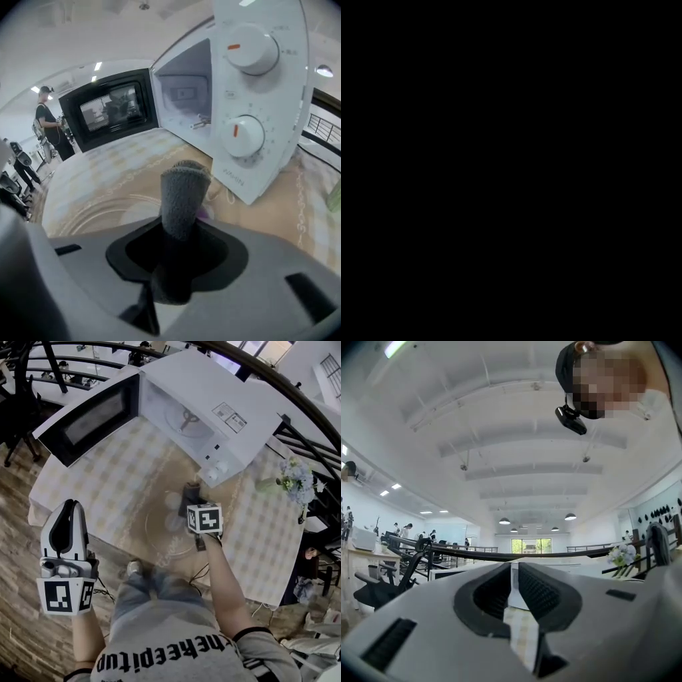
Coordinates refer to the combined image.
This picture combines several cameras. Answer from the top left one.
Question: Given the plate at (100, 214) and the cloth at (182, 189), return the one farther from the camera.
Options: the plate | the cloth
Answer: the plate

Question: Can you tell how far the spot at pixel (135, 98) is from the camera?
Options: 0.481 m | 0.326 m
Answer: 0.326 m

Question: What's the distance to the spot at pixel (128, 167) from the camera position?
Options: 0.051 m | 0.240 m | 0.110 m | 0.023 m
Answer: 0.240 m

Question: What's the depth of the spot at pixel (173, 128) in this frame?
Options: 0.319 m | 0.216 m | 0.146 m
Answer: 0.319 m

